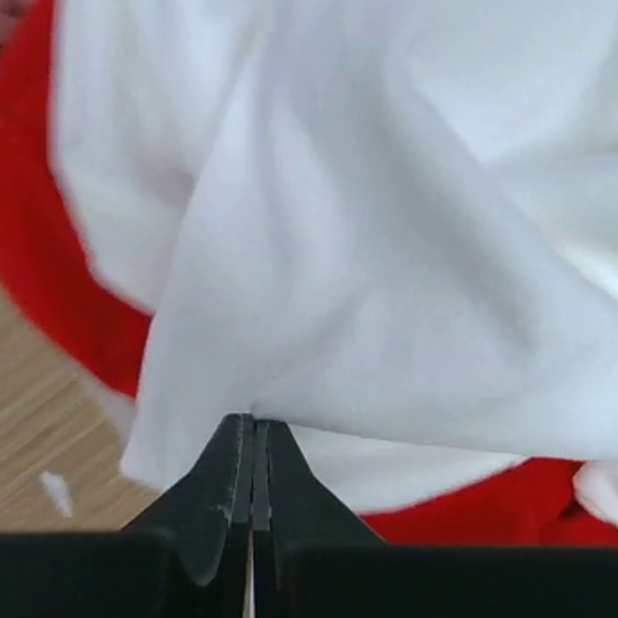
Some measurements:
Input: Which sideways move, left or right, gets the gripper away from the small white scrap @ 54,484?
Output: right
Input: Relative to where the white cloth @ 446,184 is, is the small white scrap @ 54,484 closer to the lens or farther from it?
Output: farther
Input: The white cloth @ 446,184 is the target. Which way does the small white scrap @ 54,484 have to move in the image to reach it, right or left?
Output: right
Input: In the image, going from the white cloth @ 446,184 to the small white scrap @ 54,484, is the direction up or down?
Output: down
